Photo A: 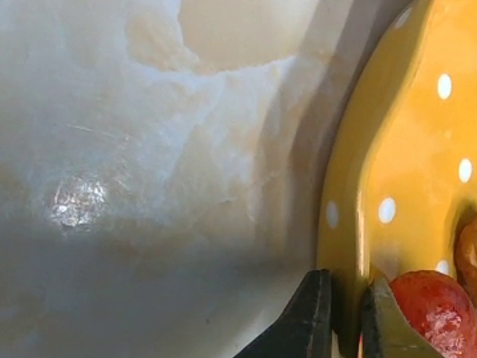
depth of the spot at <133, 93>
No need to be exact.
0.12 m
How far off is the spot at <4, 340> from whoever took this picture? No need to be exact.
0.11 m
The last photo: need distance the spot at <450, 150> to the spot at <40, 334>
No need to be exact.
0.13 m
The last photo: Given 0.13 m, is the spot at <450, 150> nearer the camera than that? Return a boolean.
false
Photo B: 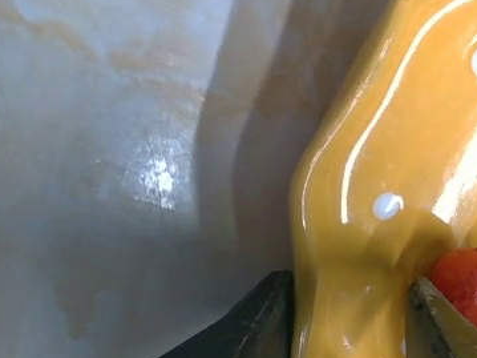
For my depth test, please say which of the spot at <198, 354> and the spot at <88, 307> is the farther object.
the spot at <88, 307>
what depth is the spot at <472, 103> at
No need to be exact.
0.14 m
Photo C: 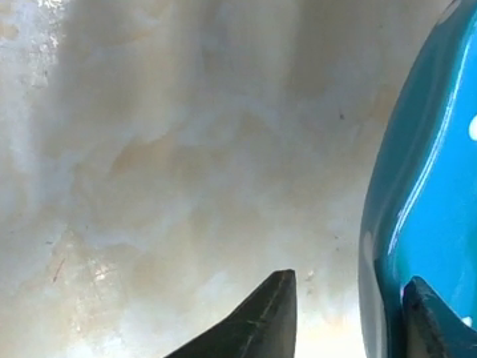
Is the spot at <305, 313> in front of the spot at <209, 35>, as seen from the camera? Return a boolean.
false
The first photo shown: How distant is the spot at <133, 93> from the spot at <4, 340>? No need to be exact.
0.05 m
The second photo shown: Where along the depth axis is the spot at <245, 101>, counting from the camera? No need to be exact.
0.14 m
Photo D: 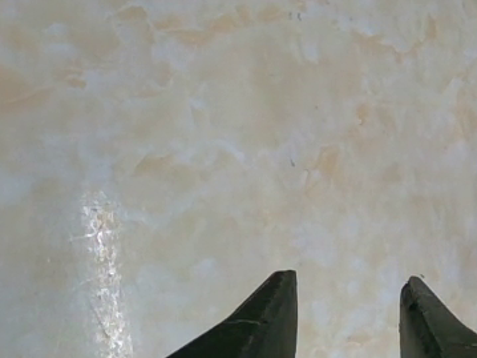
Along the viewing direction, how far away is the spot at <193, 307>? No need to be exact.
0.28 m
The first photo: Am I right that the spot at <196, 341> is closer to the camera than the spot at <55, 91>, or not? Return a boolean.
false
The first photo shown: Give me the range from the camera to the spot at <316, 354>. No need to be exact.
0.10 m
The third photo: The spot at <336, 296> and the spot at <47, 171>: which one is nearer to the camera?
the spot at <47, 171>
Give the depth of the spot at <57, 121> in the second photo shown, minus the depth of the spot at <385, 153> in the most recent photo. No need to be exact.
-0.26 m
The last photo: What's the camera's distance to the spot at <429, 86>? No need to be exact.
0.42 m
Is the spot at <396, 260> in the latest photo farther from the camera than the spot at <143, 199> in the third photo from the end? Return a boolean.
true
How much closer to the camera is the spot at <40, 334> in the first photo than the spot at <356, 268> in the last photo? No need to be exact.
0.24 m
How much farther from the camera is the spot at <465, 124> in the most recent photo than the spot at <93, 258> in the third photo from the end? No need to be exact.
0.32 m
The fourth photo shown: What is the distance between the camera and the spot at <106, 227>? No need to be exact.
0.26 m
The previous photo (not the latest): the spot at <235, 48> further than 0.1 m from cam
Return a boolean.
true
